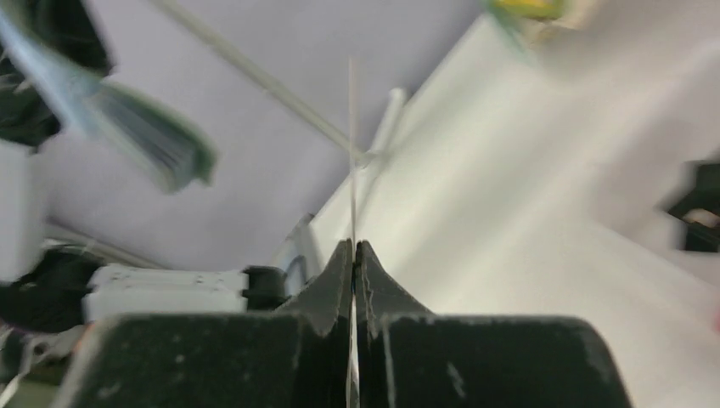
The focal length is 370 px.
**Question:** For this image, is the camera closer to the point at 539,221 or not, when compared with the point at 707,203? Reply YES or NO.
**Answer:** NO

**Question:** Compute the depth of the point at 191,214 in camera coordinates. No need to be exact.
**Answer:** 81 centimeters.

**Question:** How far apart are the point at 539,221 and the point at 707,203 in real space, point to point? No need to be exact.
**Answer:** Roughly 14 centimeters in a straight line.

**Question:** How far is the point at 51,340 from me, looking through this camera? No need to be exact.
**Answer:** 58 centimeters or so.

